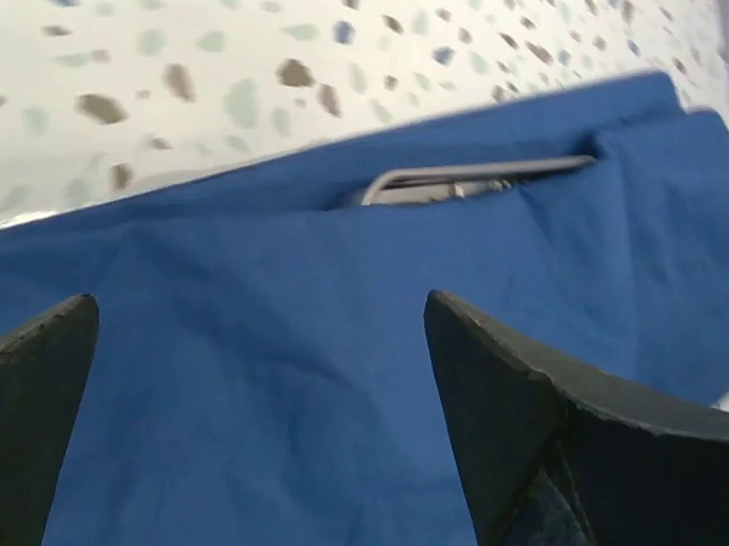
**Question:** Give me the range from the camera to the royal-blue cloth at (262, 401).
**Answer:** I'd estimate 23.6 cm.

